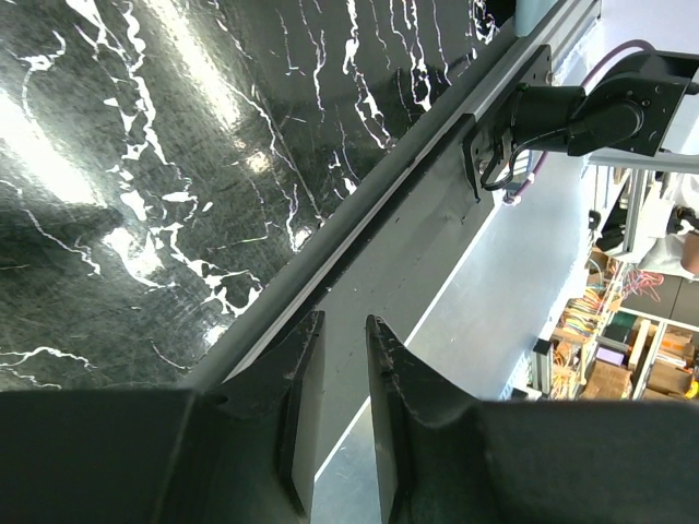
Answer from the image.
* **pixel <591, 212> depth estimate:** 85.3cm
* **pixel <119, 382>/pixel <658, 285> closer to camera:** Pixel <119, 382>
* **pixel <119, 134> range from camera:** 17.6cm
* **depth of pixel <461, 221>:** 42.5cm
* **pixel <202, 304> or pixel <336, 195> farther away:** Pixel <336, 195>
* **measured distance pixel <119, 382> to pixel <119, 134>:** 11.4cm
